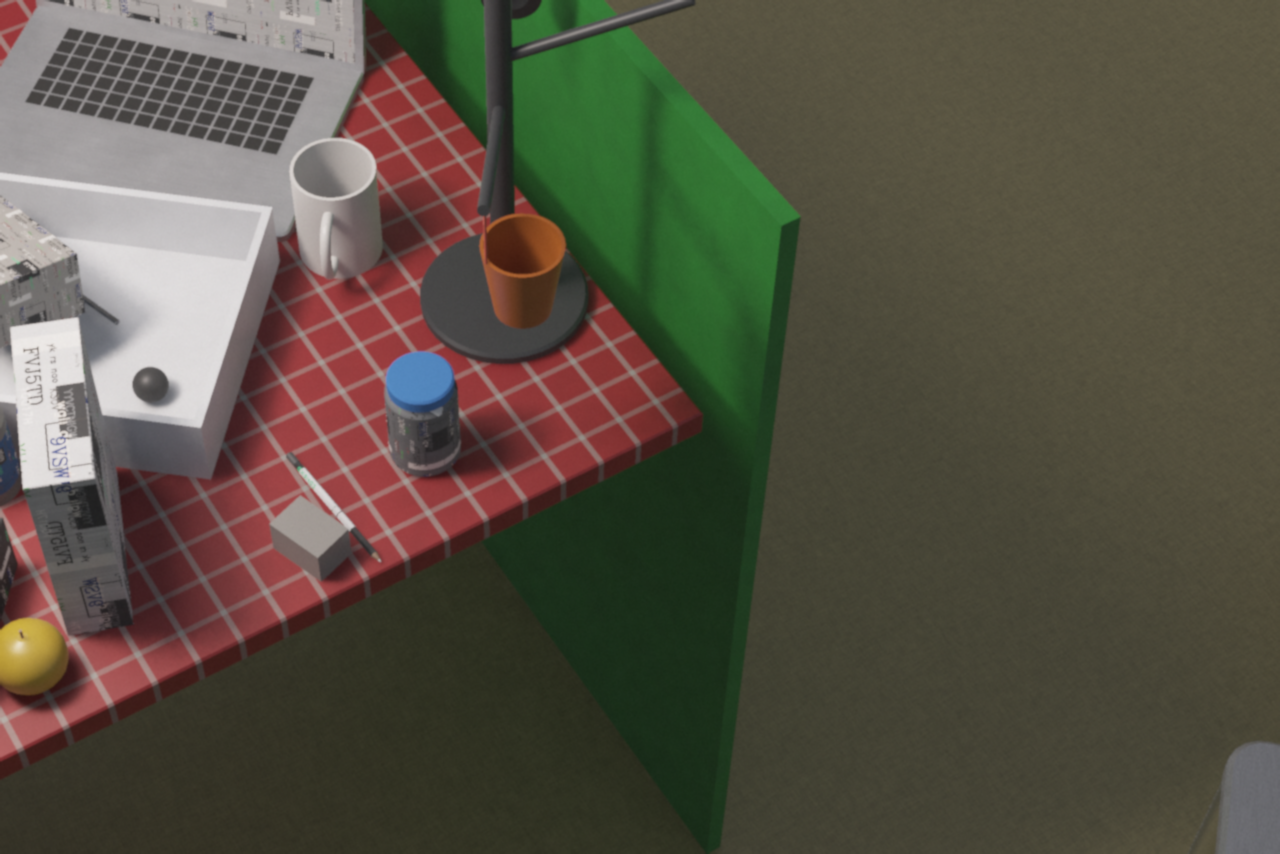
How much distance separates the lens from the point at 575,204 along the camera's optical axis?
2313 millimetres

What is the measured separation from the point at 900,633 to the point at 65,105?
1.321 metres

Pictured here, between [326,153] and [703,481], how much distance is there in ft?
1.650

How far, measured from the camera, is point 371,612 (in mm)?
3041

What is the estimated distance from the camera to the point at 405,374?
6.503 feet

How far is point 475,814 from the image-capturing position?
2866mm

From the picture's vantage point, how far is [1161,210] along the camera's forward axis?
352.7 centimetres

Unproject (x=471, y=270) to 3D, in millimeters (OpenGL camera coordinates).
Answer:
(-159, 147, -2180)

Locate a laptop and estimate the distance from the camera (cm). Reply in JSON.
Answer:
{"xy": [180, 94], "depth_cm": 231.1}

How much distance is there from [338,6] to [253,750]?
1047mm

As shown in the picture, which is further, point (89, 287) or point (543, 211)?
point (543, 211)

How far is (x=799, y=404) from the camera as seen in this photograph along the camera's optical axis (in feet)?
10.746

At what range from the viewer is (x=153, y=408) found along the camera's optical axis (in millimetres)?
2083

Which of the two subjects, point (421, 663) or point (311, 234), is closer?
point (311, 234)

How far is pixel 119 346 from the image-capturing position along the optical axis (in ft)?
6.971

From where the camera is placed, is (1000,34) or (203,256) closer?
(203,256)

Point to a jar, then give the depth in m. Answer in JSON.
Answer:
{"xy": [422, 414], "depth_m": 1.977}

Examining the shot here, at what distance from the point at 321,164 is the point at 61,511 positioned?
1.653 feet

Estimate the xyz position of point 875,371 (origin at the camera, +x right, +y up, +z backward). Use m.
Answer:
(0.337, 0.080, -3.316)
